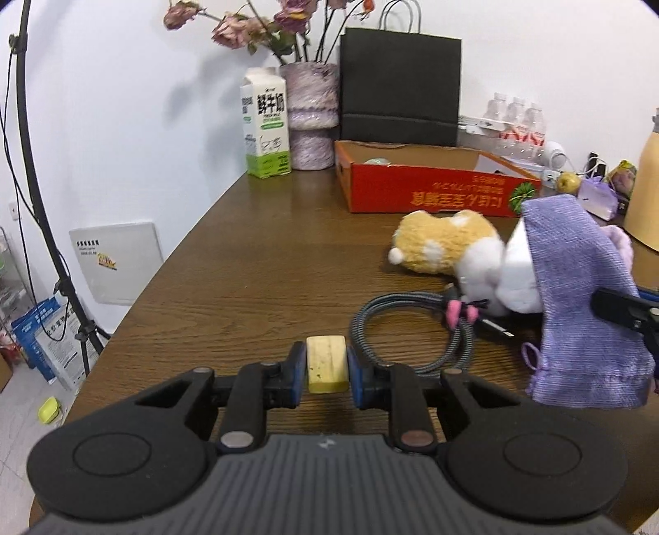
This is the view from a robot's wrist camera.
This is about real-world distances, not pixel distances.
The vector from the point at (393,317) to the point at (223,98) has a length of 70.5 cm.
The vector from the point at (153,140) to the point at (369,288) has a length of 77.8 cm.
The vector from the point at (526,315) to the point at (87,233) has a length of 121.7 cm.
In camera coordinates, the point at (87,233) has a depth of 84.3 cm.
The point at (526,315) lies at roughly 23.2 cm from the camera.
